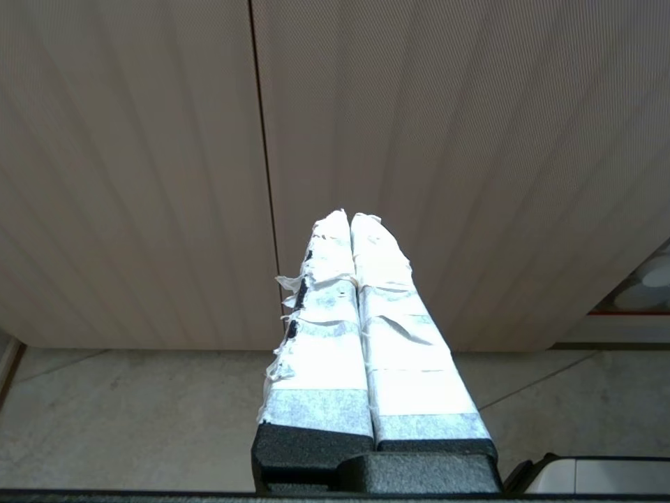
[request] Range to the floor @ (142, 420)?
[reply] 704 mm
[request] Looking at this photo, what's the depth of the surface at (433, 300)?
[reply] 597 mm
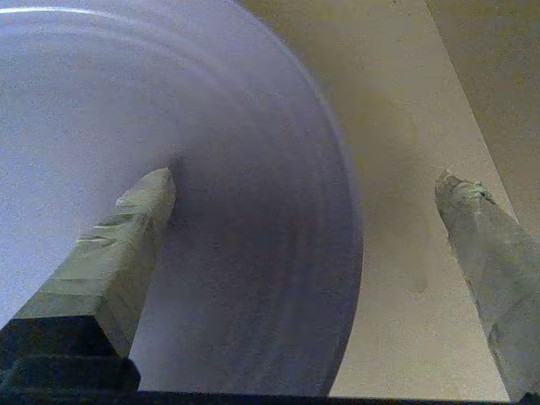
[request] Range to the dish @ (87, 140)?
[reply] 157 mm
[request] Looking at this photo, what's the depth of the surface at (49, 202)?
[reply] 150 mm
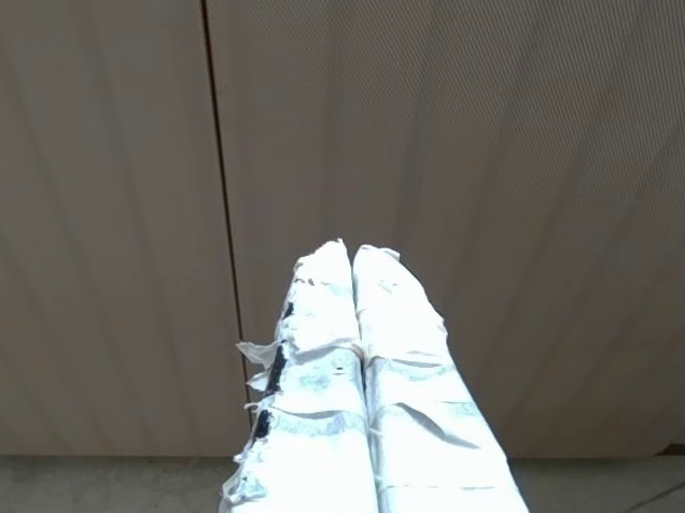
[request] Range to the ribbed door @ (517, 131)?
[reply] 374 mm
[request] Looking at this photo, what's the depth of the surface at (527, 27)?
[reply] 326 mm
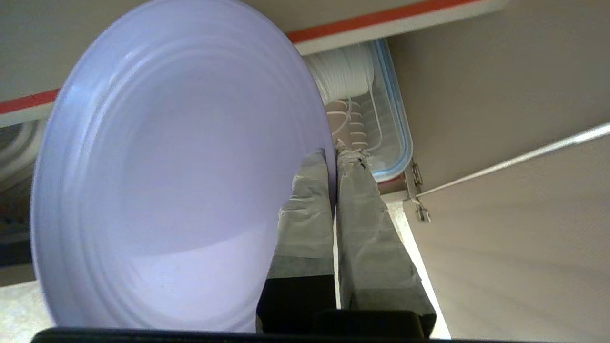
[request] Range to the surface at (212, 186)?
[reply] 188 mm
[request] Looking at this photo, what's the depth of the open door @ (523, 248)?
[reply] 235 mm
